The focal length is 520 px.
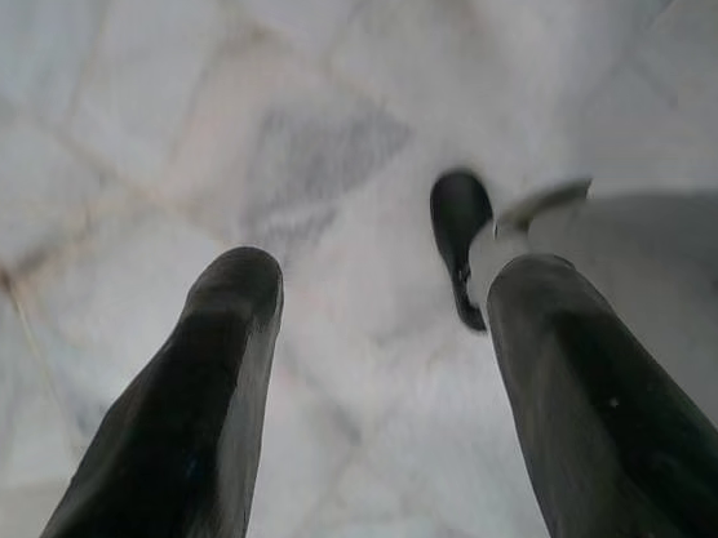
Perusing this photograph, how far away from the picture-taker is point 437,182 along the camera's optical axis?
59.4cm

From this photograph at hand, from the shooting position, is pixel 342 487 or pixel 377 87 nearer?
pixel 377 87

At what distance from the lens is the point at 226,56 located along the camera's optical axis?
1.954ft

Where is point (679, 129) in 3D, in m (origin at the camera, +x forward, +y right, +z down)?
(0.563, 0.348, -0.151)

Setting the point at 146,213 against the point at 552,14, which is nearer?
the point at 552,14

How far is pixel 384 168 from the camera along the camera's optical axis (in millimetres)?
595

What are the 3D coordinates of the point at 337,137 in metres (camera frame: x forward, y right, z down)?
(0.596, -0.023, -0.151)

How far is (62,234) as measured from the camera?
2.151 feet

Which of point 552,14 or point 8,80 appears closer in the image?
point 552,14

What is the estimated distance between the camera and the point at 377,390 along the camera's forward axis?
2.103 feet

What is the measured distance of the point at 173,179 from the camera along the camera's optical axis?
0.63m

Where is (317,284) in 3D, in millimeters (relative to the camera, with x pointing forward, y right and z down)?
(624, -49, 19)

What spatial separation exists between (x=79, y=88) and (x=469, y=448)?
0.65 metres

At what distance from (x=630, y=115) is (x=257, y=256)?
0.58m

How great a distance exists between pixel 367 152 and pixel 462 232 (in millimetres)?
143

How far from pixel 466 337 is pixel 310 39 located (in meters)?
0.39

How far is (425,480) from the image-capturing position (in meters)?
0.66

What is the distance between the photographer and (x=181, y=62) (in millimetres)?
602

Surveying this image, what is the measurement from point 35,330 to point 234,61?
17.46 inches

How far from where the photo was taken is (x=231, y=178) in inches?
24.25

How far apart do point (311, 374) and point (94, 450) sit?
1.937 ft
